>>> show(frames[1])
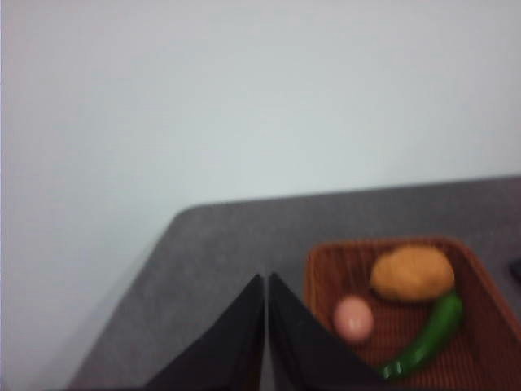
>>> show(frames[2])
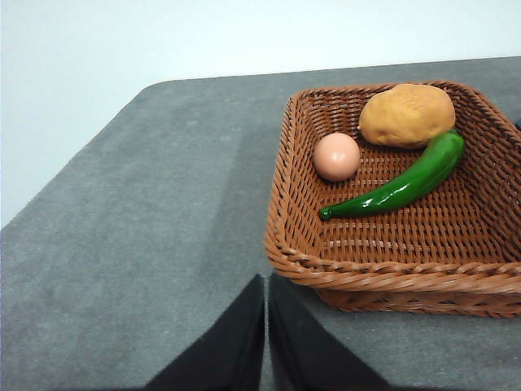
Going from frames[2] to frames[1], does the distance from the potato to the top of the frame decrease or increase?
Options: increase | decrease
increase
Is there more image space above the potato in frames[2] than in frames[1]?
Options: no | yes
no
